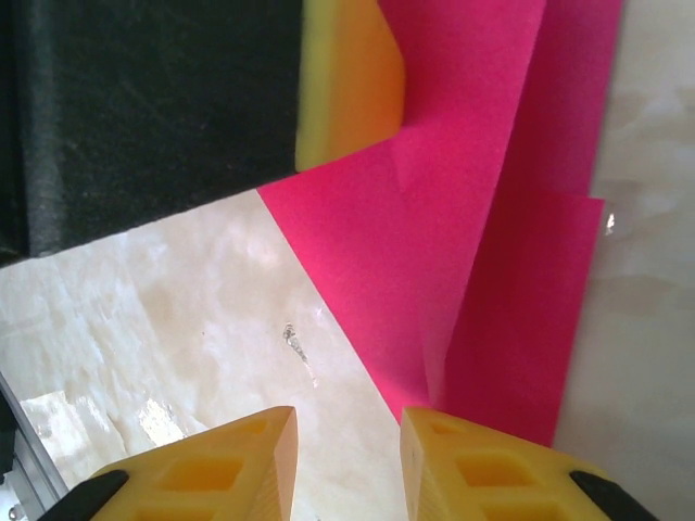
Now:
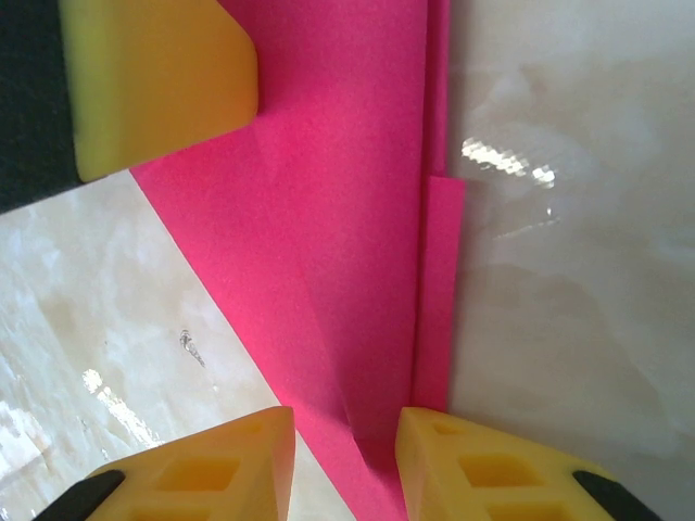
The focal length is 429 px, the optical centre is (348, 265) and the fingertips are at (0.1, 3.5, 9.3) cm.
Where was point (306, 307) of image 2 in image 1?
[420, 310]
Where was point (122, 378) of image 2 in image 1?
[216, 368]
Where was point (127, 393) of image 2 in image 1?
[219, 383]
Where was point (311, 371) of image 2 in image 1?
[418, 372]
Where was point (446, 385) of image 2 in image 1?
[566, 388]
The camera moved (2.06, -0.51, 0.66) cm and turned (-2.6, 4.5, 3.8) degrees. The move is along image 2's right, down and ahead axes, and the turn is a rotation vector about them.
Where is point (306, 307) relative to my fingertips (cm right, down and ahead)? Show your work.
Match in image 1: (420, 310)
Lens distortion: small
Without the rotation = (420, 310) rotated by (2.6, -4.5, -3.8) degrees = (388, 286)
Shift in x = 388 - 306 = 82 px
Pixels from centre = 388 - 348 = 40 px
Depth = (focal length · move right - pixels from centre · move ahead) / shift = (429 · 2.06 - 40 · 0.66) / 82 = (883.74 - 26.4) / 82 = 857.34 / 82 = 10.5 cm
Right of the camera = (x - centre x) · depth / focal length = (306 - 348) · 10.5 / 429 = -1.0 cm
Down from the camera = (y - centre y) · depth / focal length = (307 - 265) · 10.5 / 429 = 1.0 cm
Offset = (right, down, depth) - fingertips = (-1.0, 1.0, 10.5) - (0.1, 3.5, 9.3) = (-1.1, -2.5, 1.2) cm
If I closed now, would that point be between the fingertips? no
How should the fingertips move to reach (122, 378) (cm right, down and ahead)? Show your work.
Match in image 1: (216, 368)
Lens distortion: small
Without the rotation = (216, 368) rotated by (2.6, -4.5, -3.8) degrees = (186, 360)
Shift in x = 186 - 122 = 64 px
Pixels from centre = 186 - 348 = -162 px
Depth = (focal length · move right - pixels from centre · move ahead) / shift = (429 · 2.06 - (-162) · 0.66) / 64 = (883.74 - (-106.92)) / 64 = 990.66 / 64 = 15.5 cm
Right of the camera = (x - centre x) · depth / focal length = (122 - 348) · 15.5 / 429 = -8.2 cm
Down from the camera = (y - centre y) · depth / focal length = (378 - 265) · 15.5 / 429 = 4.1 cm
Offset = (right, down, depth) - fingertips = (-8.2, 4.1, 15.5) - (0.1, 3.5, 9.3) = (-8.3, 0.6, 6.2) cm
If I closed now, would that point be between the fingertips? no
